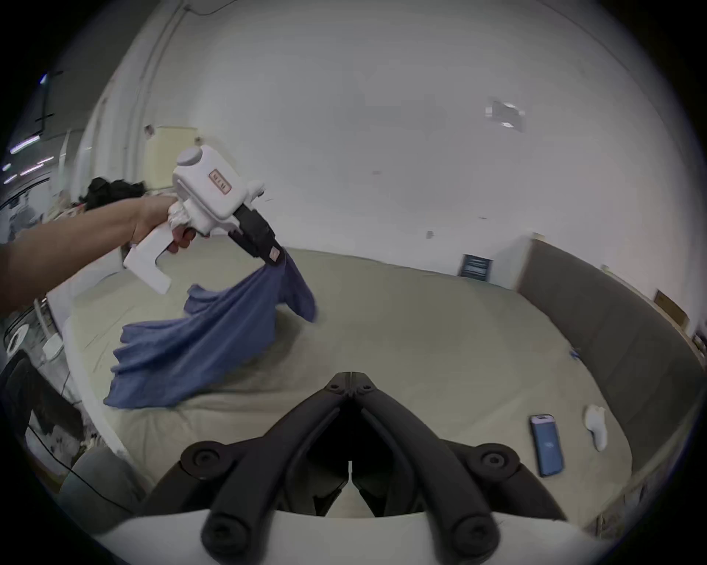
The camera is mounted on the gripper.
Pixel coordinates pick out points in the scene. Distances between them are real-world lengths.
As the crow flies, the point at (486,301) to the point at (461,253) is 38 cm.
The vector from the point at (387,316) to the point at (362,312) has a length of 8 cm.
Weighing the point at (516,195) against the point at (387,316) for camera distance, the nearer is the point at (387,316).
